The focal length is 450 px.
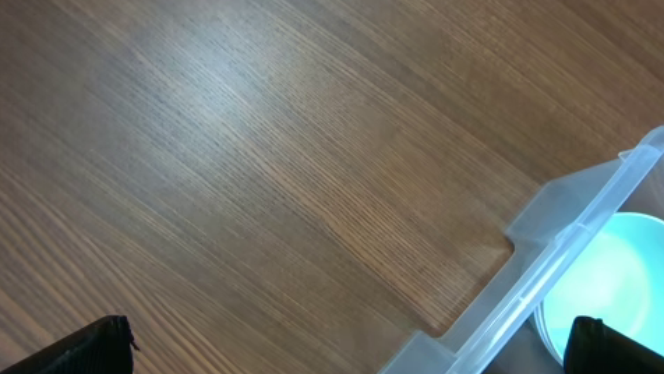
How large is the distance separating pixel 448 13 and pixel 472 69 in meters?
0.051

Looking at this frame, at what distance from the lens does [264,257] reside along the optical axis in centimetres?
35.6

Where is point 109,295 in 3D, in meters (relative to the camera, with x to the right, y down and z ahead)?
(-0.169, 0.082, 0.352)

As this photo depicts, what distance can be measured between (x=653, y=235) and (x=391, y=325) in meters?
0.200

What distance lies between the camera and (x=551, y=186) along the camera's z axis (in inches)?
14.11

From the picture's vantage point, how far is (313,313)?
0.355 metres

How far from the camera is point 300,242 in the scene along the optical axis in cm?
35.7

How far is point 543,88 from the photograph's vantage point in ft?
1.209

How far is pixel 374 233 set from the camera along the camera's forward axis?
359mm

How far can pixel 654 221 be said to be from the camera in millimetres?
293

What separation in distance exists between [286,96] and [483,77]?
0.533ft

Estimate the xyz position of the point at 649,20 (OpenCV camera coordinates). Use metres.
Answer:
(0.275, -0.144, 0.373)

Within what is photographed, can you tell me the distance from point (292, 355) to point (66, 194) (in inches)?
8.38

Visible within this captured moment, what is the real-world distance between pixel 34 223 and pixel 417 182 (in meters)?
0.298

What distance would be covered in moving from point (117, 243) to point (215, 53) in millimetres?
166

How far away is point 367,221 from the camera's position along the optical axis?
0.360 m

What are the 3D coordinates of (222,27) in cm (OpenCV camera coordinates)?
(-8.8, -12.8, 36.4)

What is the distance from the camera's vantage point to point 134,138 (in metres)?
0.358
